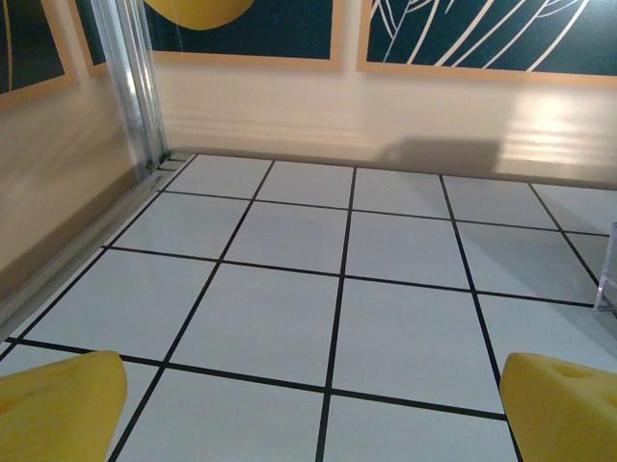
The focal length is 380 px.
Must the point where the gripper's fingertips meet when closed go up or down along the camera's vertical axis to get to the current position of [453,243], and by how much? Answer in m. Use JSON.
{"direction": "up", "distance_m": 0.025}

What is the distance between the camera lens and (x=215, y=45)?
445 mm

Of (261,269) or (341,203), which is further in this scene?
(341,203)

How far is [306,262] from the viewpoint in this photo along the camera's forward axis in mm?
311

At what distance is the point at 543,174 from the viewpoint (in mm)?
465

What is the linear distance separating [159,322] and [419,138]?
1.192 feet

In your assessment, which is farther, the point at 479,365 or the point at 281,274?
the point at 281,274

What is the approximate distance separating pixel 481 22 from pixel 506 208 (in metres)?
0.20

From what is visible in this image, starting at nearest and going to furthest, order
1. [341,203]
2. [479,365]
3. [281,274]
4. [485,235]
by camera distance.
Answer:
[479,365]
[281,274]
[485,235]
[341,203]

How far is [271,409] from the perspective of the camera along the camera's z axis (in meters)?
0.21

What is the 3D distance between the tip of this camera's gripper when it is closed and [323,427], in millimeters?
126

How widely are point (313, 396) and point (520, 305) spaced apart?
6.60 inches

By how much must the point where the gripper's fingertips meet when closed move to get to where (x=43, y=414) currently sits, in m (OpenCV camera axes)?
(-0.048, -0.002, -0.027)

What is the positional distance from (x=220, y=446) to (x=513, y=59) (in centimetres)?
45.1

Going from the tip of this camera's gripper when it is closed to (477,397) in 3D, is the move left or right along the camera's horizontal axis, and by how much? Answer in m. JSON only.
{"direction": "right", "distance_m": 0.096}

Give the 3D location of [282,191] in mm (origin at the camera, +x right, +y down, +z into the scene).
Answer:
(-25, -45, 408)

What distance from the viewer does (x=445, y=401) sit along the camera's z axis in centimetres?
21.2

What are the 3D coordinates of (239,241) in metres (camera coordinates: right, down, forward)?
(-0.058, 0.007, 0.333)

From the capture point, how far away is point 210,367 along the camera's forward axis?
22.8 centimetres

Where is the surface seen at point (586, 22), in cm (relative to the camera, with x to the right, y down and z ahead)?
(28.0, -21.1, 37.8)

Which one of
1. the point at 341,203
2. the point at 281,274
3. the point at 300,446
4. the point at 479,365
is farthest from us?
the point at 341,203

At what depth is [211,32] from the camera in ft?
1.44

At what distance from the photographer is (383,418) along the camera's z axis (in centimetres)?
20.4

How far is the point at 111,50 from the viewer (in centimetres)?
42.8

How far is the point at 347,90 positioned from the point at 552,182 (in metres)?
0.28

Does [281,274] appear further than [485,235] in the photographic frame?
No

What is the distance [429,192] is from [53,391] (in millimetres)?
393
